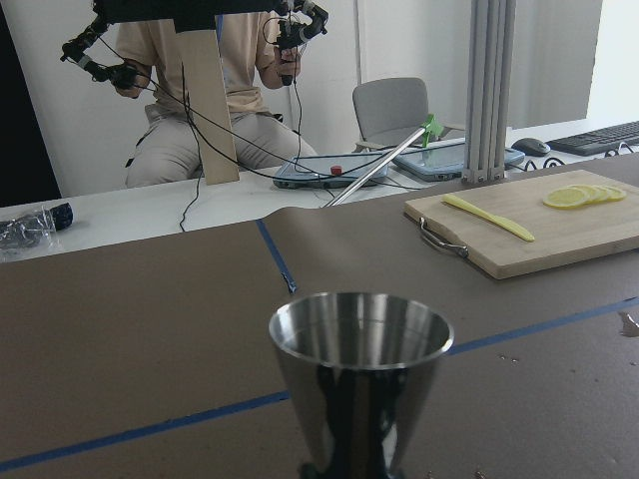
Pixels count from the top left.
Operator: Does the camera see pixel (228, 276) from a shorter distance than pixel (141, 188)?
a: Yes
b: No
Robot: a
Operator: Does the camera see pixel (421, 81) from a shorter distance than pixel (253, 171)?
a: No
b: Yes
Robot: a
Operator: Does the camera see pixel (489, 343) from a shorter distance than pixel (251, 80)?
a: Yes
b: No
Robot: a
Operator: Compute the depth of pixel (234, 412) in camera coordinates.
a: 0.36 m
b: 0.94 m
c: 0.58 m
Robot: a
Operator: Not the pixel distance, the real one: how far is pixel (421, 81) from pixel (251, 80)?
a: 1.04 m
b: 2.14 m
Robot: a
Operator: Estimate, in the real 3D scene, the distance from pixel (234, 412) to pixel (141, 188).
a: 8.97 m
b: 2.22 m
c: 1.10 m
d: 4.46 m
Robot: c
